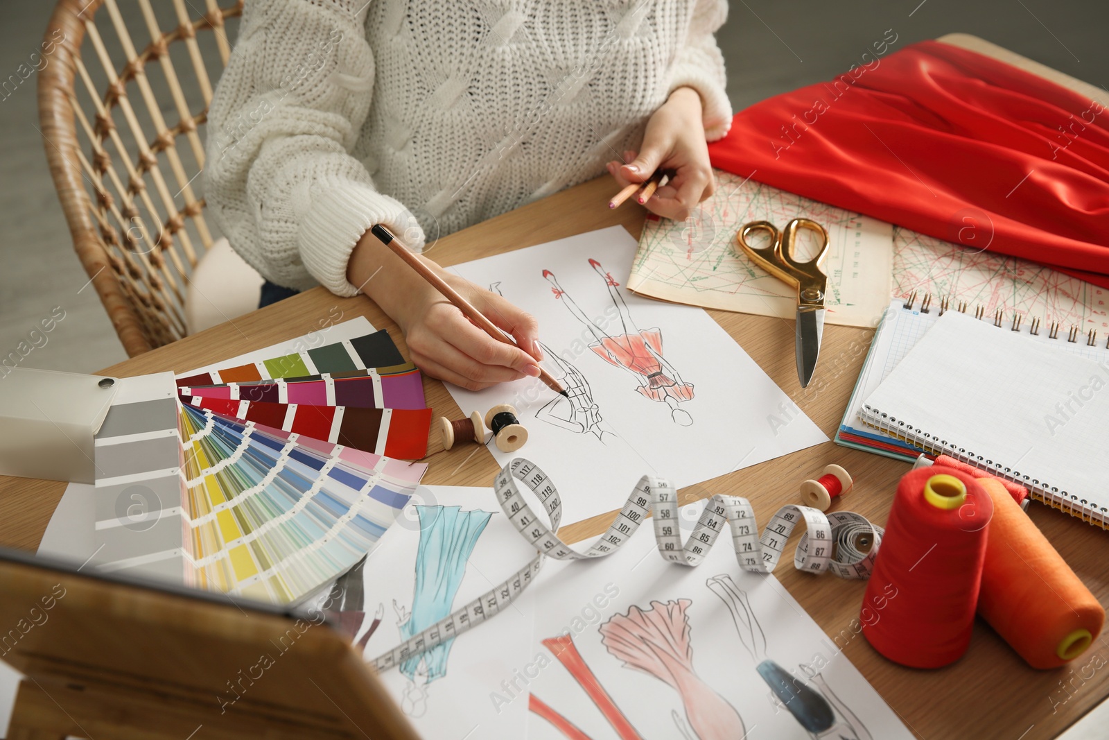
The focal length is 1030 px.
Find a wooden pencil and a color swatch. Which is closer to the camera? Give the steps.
Wooden pencil: pixel (454, 297), depth ≈ 78.8 cm
Color swatch: pixel (236, 496), depth ≈ 69.8 cm
Compare the depths: 69.8 < 78.8
Answer: color swatch
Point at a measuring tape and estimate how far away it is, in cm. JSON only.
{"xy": [665, 532], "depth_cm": 68.2}
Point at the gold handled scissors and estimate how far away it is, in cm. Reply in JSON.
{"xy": [800, 279], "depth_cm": 86.7}
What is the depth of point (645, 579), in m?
0.672
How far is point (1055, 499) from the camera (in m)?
0.701
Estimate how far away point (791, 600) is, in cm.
66.3
